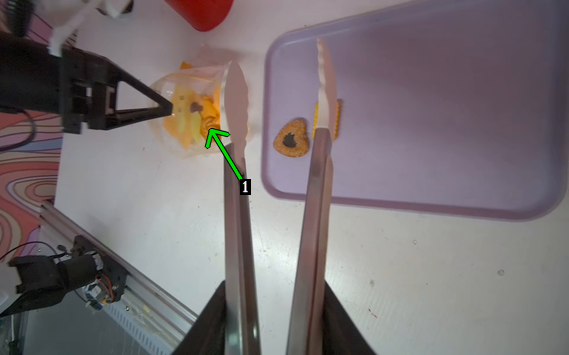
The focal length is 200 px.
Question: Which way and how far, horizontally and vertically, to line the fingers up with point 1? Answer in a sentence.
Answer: Move the gripper 0.116 meters to the left and 0.002 meters up.

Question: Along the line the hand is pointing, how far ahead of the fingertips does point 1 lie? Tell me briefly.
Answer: Estimated 0.278 meters.

